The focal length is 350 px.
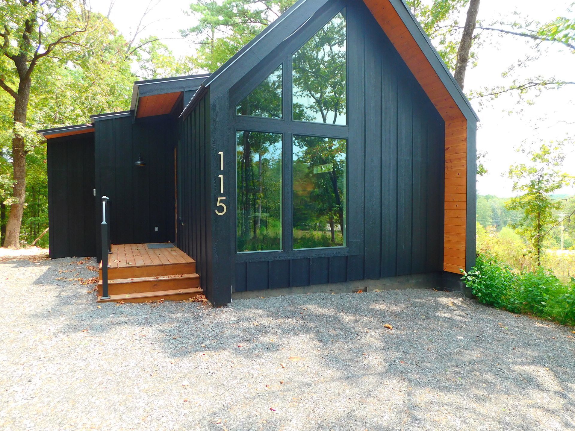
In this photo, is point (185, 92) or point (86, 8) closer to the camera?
point (185, 92)

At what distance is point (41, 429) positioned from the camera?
196cm

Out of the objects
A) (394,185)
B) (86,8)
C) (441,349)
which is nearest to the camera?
(441,349)

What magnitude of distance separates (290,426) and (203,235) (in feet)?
9.62

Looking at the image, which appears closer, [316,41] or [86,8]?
[316,41]

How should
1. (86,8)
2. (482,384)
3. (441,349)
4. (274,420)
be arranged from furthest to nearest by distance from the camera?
(86,8) > (441,349) > (482,384) > (274,420)

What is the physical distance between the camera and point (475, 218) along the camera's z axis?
531 cm

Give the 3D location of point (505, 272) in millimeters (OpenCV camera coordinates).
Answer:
(3160, 826, 5086)

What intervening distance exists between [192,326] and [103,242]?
1.71 metres

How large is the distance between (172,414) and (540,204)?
13.6 metres

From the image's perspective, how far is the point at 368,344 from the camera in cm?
330

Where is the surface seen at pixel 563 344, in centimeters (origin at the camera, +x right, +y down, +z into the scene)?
(271, 127, 345)

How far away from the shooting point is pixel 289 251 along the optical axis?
15.5ft

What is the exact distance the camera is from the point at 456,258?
5.46 metres

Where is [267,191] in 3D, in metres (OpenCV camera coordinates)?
(-0.27, -0.32, 4.61)

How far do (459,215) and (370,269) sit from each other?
1.61m

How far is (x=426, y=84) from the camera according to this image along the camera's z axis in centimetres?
536

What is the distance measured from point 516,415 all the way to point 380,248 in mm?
3248

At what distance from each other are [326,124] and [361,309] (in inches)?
99.9

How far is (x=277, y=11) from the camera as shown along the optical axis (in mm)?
14438

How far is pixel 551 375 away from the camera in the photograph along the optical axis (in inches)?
109

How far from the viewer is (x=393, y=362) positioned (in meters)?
2.93

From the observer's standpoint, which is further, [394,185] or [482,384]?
[394,185]
